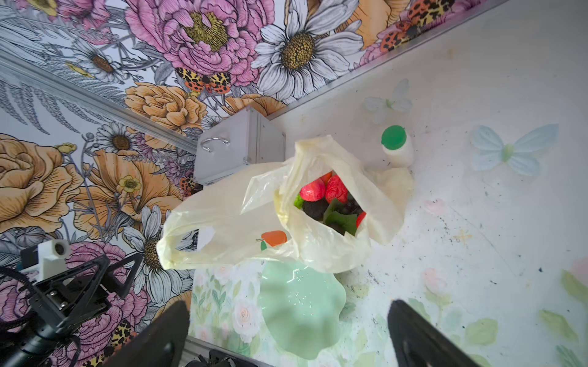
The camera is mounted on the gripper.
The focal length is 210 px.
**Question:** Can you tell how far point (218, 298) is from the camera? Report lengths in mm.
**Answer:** 706mm.

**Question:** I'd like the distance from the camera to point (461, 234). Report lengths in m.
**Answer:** 0.372m.

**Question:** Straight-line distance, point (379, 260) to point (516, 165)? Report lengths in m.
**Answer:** 0.279m.

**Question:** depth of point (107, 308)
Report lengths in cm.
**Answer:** 35.2cm.

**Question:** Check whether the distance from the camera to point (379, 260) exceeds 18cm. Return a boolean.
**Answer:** True

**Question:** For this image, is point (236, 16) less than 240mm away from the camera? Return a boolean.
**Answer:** False

